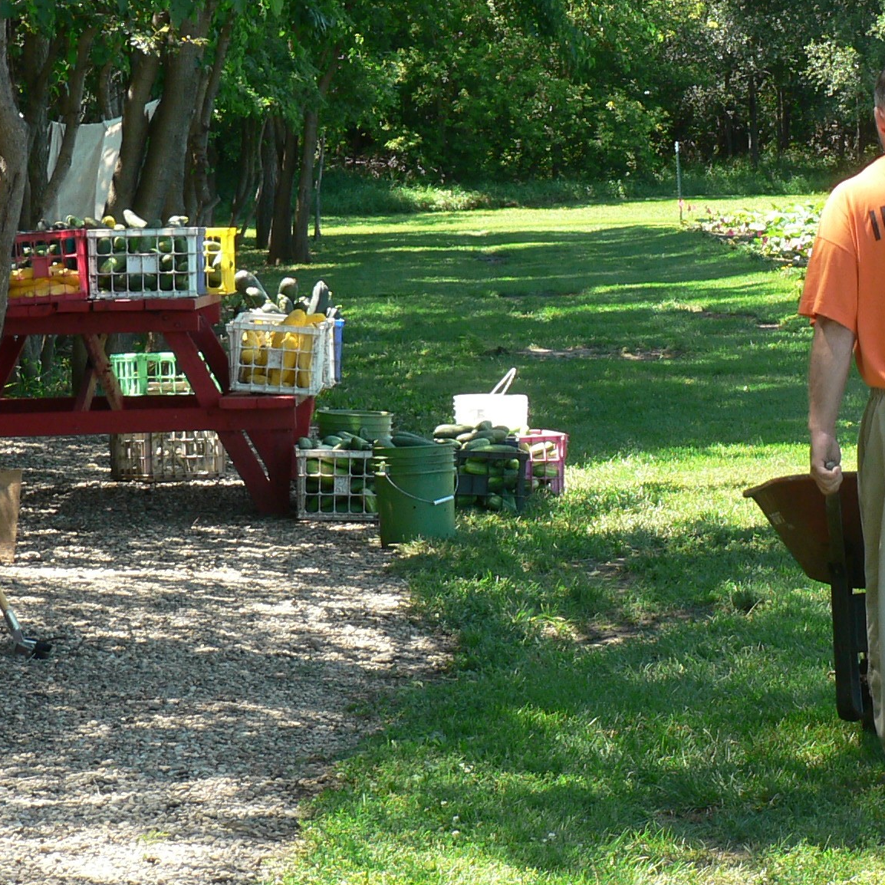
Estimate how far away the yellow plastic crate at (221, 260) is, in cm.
2017.2
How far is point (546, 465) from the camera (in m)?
19.95
